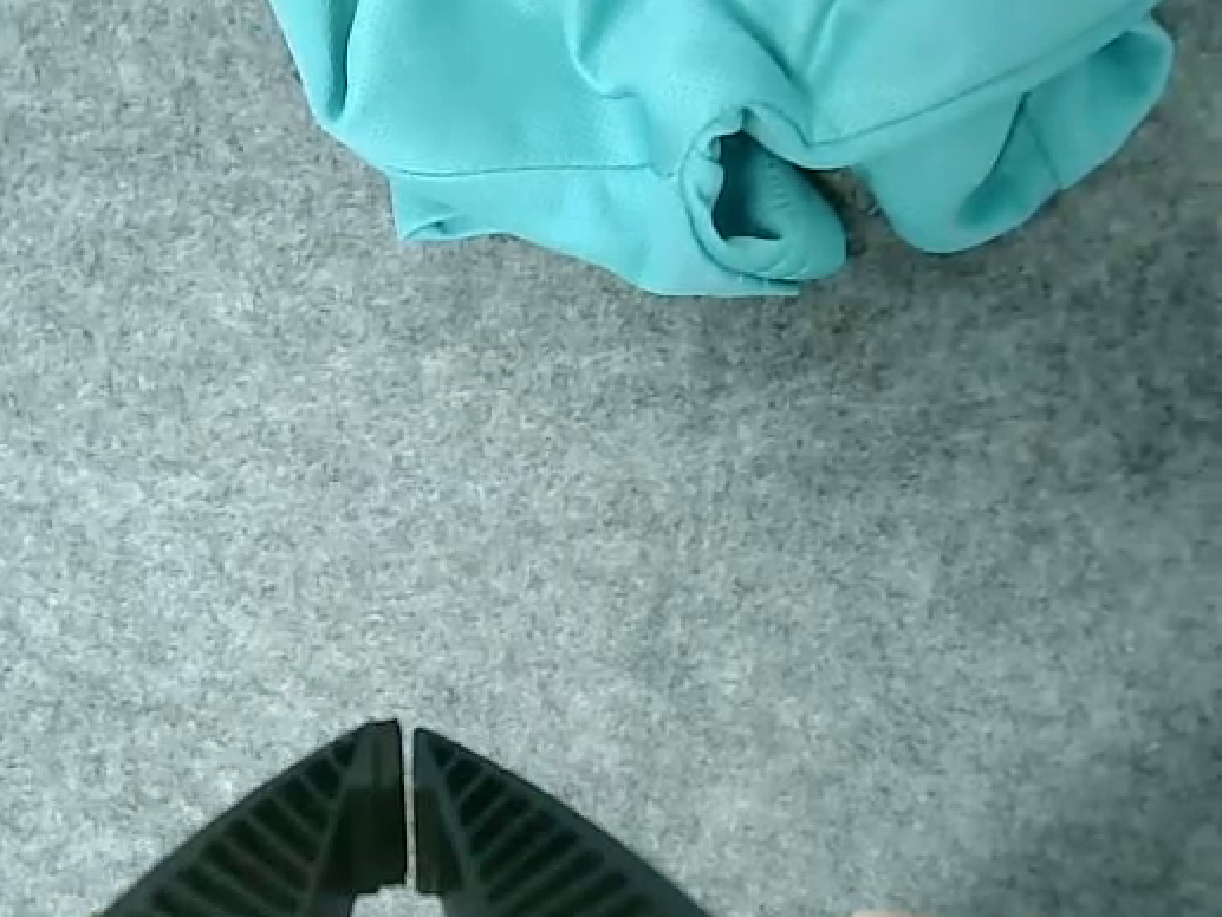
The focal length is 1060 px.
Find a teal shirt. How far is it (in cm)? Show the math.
Pixel: (731, 121)
Opposite edges: (348, 148), (1121, 148)
Apparent size = 1121 − 348 = 773 px
Actual size ≈ 14.1 cm
Depth = focal length × actual size / apparent size = 1060 × 14.1 / 773 = 19.3 cm
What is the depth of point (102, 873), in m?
0.279
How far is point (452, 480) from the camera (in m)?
0.242
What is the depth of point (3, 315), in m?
0.260
